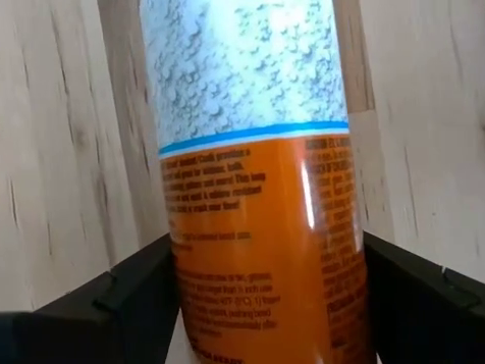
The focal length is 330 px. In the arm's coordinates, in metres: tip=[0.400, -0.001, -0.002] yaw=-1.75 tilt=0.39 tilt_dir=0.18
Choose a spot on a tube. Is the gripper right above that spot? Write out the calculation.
Tube: pixel (254, 205)
Going straight down, the gripper lands at: (270, 240)
Offset right in the image ≈ -0.002 m
Offset up in the image ≈ 0.014 m
Image right, in the arm's axes = (cos(yaw), sin(yaw)) = (cos(-1.75), sin(-1.75)) = (-0.178, -0.984)
Image up, in the arm's axes = (-sin(yaw), cos(yaw)) = (0.984, -0.178)
Move = offset right × image right + offset up × image up = -0.002 × (-0.178, -0.984) + 0.014 × (0.984, -0.178) = (0.014, -0.001) m
Target = tip + move = (0.400, -0.001) + (0.014, -0.001) = (0.414, -0.002) m
Distance to move = √(0.014² + (-0.001)²) = 0.014 m
Lined up (within 0.02 m)? 0.014 < 0.02, so yes
